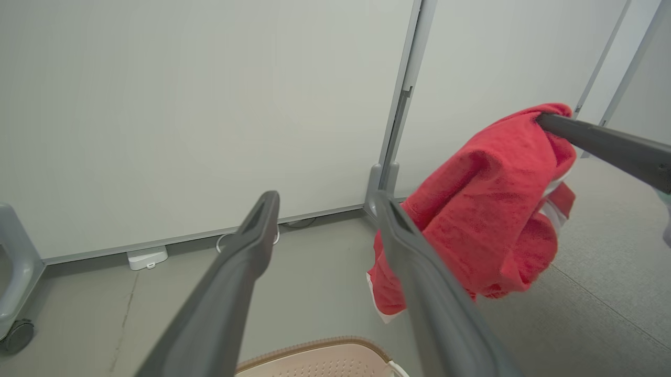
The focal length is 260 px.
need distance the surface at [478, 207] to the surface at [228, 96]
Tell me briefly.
Roughly 574 mm in a straight line.

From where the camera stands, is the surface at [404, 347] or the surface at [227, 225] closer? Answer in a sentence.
The surface at [404, 347] is in front.

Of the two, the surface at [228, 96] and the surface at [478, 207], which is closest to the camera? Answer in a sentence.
It's the surface at [478, 207].

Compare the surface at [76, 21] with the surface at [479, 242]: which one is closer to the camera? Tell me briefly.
Closer: the surface at [479, 242]

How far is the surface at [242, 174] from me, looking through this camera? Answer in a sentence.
The surface at [242, 174] sits about 678 mm away.

